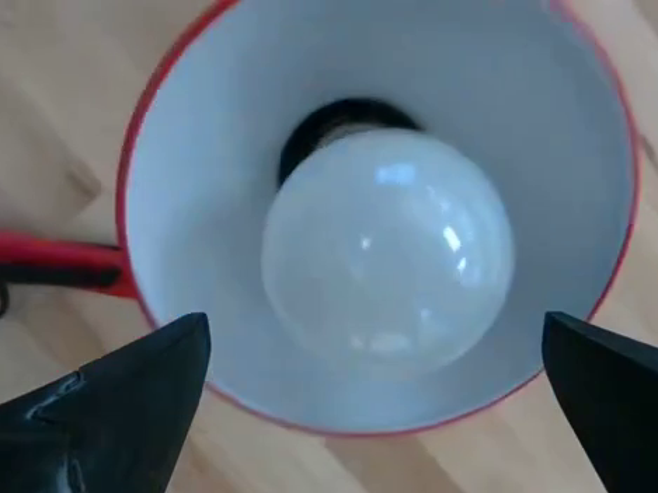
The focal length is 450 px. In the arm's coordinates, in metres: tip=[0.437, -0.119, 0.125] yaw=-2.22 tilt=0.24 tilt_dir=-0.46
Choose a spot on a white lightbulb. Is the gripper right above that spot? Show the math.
White lightbulb: pixel (389, 266)
Where the gripper would land: (376, 330)
Gap right in the image ~ 0.002 m
Gap up in the image ~ 0.016 m
Image right, in the arm's axes = (cos(yaw), sin(yaw)) = (cos(-2.22), sin(-2.22)) = (-0.605, -0.797)
Image up, in the arm's axes = (-sin(yaw), cos(yaw)) = (0.797, -0.605)
Move = gap right * image right + gap up * image up = 0.002 * (-0.605, -0.797) + 0.016 * (0.797, -0.605) = (0.012, -0.011) m
New position = tip + move = (0.437, -0.119) + (0.012, -0.011) = (0.449, -0.130) m
Distance to move = sqrt(0.012**2 + (-0.011)**2) = 0.016 m
Lined up (within 0.02 m)? 0.016 < 0.02, so yes
